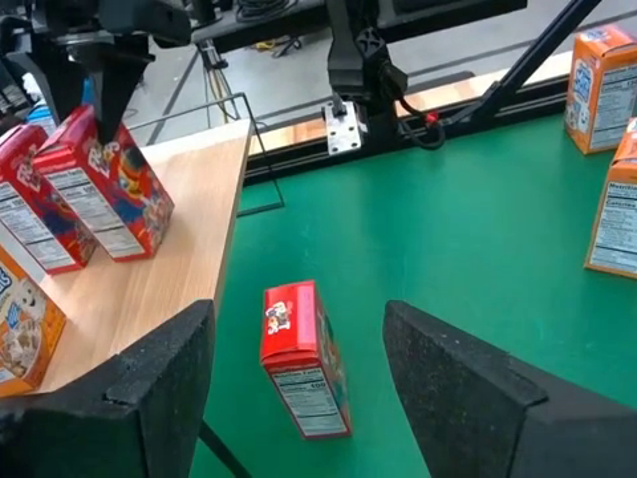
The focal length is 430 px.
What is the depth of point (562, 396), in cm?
6.0
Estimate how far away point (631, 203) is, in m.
0.340
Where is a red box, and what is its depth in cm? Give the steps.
Location: (102, 178)
Edge pixels: (61, 125), (159, 240)
Size in pixels = sqrt((159 - 61)**2 + (240 - 125)**2) = 151 px
Actual size ~ 12.9 cm
Depth = focal length * actual size / size in pixels = 430 * 12.9 / 151 = 36.7 cm
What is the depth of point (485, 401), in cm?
6.6
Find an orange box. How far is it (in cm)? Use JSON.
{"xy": [609, 55], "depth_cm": 44.0}
